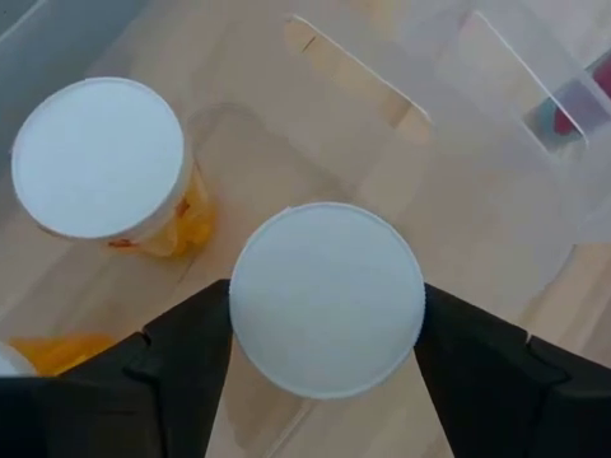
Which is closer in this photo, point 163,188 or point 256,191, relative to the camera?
point 163,188

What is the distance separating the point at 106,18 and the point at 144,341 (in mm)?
175

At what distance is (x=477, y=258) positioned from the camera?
6.86 inches

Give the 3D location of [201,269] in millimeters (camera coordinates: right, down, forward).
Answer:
(-42, 16, 167)

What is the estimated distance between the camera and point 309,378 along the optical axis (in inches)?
3.47

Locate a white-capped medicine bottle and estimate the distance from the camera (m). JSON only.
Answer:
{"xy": [326, 299], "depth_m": 0.089}

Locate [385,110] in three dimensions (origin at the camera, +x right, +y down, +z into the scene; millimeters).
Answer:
(35, -53, 184)

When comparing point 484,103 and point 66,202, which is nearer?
point 66,202

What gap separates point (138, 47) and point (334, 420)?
0.591ft

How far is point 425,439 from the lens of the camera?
159 mm

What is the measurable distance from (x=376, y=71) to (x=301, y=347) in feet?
0.466

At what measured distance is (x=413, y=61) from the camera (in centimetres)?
18.9

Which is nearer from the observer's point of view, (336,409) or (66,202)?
(66,202)

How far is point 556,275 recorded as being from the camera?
17.4cm

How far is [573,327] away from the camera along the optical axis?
17.1 centimetres

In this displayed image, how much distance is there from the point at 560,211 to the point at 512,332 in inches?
5.00

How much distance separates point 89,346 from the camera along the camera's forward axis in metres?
0.143

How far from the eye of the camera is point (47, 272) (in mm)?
163
